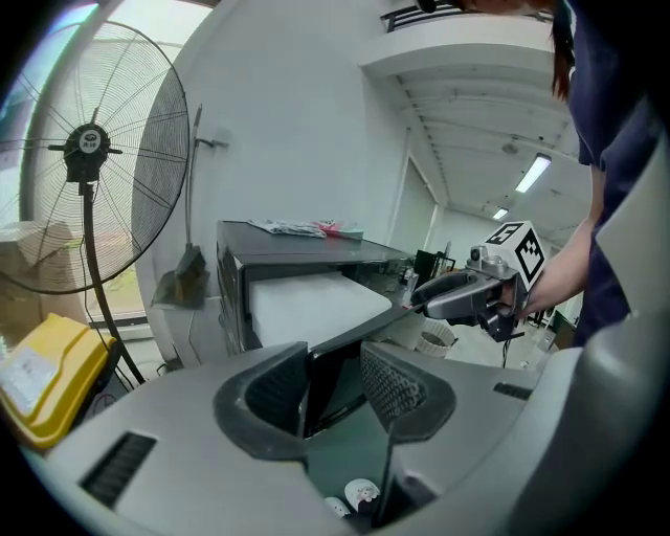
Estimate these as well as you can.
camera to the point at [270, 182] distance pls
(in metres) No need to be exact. 0.84 metres
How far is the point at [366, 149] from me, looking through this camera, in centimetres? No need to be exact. 132 centimetres
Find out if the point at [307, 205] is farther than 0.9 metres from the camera yes
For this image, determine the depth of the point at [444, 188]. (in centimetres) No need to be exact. 397 centimetres
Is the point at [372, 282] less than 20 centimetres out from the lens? no
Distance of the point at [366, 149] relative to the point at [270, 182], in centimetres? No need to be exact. 107 centimetres
